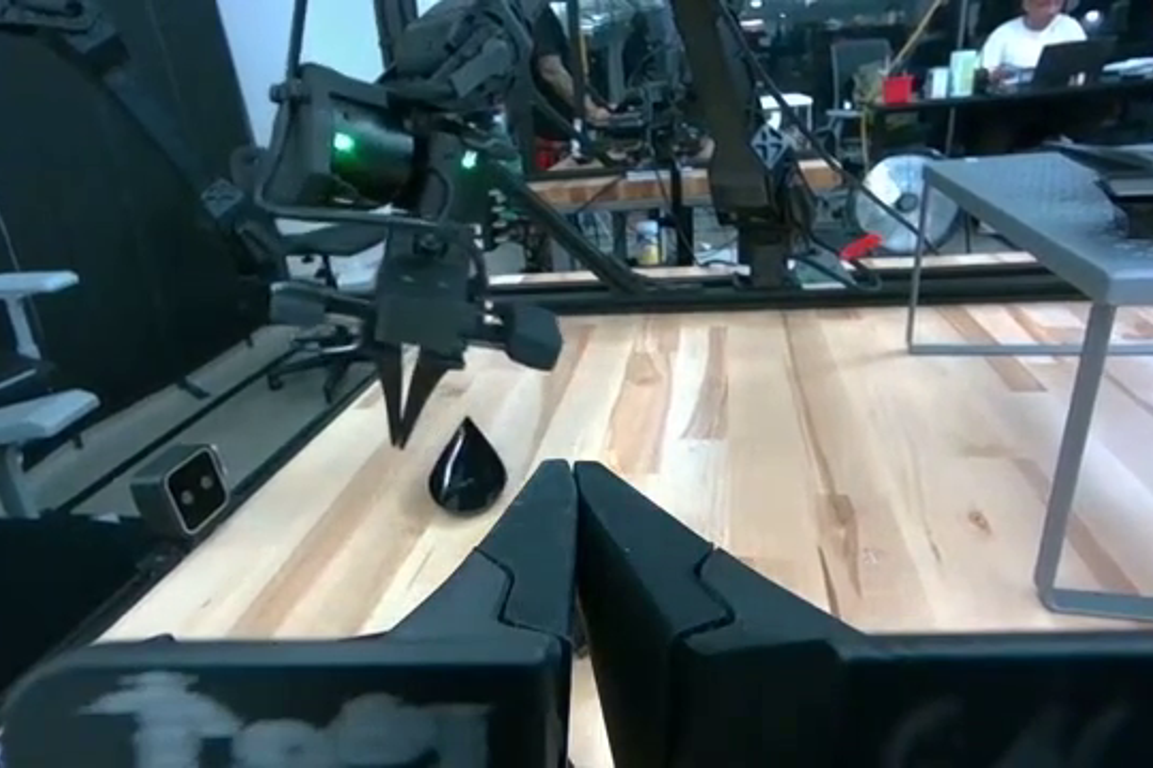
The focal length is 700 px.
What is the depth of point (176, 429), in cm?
253.0
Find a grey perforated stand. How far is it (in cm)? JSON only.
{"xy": [1100, 254], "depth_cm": 26.5}
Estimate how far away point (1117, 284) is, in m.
0.241
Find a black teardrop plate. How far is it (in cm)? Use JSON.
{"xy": [462, 464], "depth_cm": 42.8}
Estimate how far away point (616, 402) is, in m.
0.556
